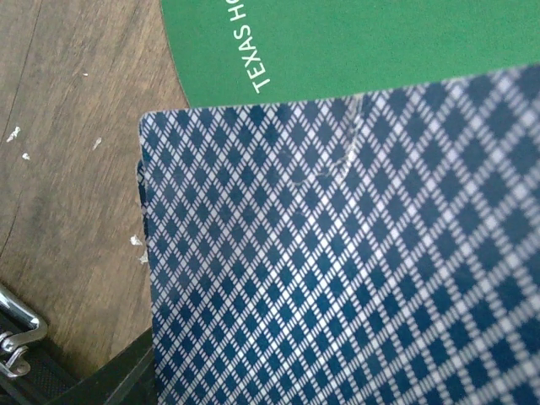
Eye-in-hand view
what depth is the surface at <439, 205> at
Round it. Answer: 0.04 m
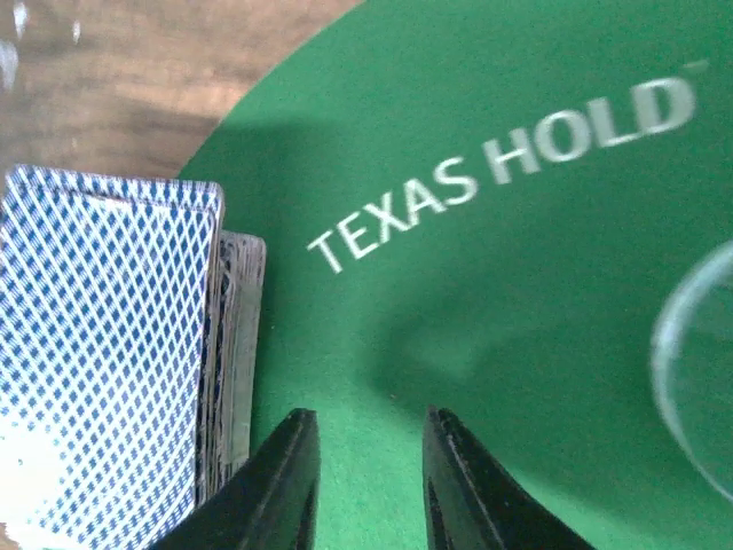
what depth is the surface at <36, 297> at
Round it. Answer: 0.10 m
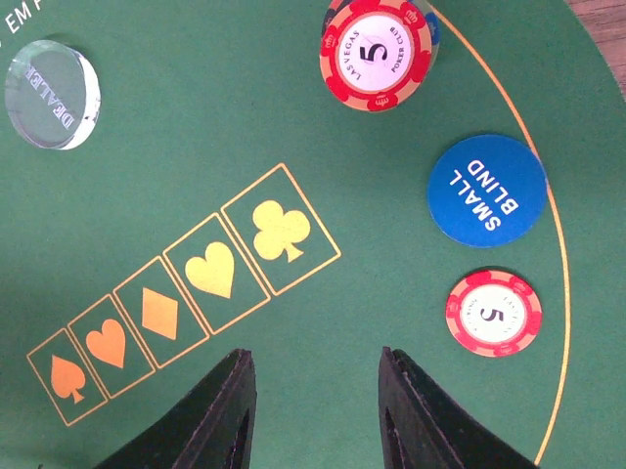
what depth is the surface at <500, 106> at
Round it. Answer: 0.16 m
